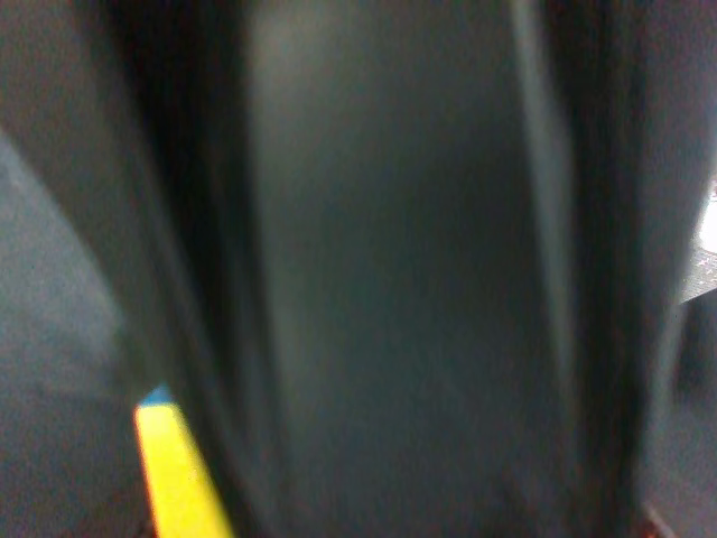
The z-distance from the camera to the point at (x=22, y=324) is 32.4 centimeters.
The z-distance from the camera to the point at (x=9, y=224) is 33.9 centimeters.
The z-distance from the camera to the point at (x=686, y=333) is 42.1 centimeters.
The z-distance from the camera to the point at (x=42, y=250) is 33.8 centimeters.
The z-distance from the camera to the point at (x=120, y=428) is 31.9 centimeters.
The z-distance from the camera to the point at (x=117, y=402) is 32.2 centimeters.
